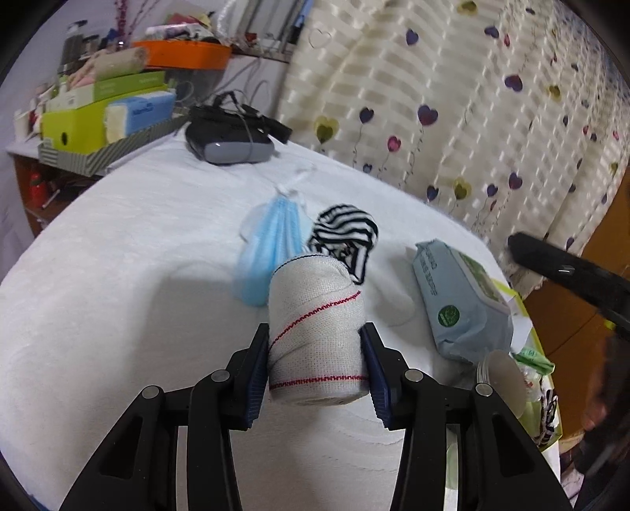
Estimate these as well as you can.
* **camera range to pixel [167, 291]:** 6.4 inches
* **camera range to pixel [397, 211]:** 16.5 inches
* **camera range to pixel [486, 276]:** 9.0 inches
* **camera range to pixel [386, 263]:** 11.4 inches
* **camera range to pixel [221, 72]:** 20.5 inches
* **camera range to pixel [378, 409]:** 2.9 inches
